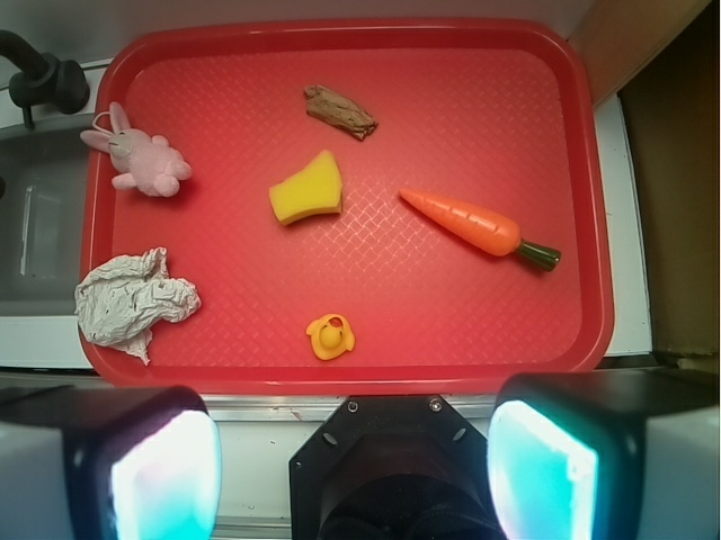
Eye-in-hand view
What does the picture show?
A red tray holds a pink toy rabbit, a yellow sponge-like piece, a carrot, a small yellow duck, crumpled white paper and a brown, bark-like piece, with a gripper at the bottom edge.
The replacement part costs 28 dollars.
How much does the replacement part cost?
The replacement part costs 28 dollars.
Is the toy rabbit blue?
No, it's pink.
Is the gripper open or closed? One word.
Open
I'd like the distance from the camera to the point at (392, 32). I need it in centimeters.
33.3 cm
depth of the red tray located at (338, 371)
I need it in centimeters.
31.0 cm
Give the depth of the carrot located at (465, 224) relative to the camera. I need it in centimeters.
30.5 cm
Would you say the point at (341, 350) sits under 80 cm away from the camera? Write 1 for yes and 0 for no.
1
